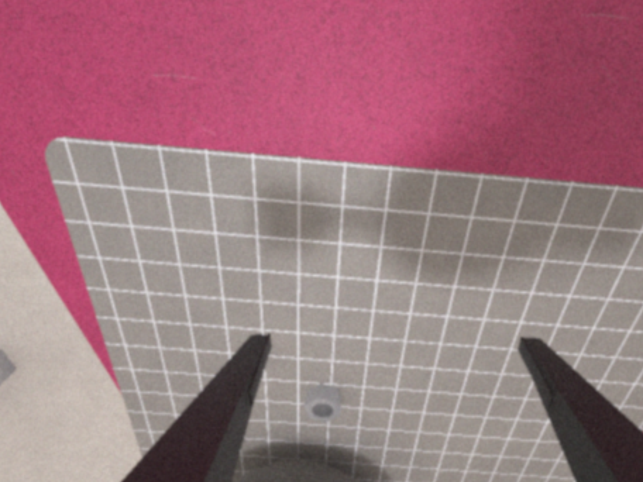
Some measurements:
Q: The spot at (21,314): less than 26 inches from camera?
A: nope
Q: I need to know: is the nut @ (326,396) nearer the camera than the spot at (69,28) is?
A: nope
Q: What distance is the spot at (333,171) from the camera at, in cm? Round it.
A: Somewhere near 21 centimetres.
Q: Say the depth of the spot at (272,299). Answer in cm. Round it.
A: About 27 centimetres from the camera.
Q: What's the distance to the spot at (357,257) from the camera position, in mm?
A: I'd say 240 millimetres.
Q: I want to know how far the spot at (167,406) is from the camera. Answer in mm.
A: Looks like 337 millimetres.
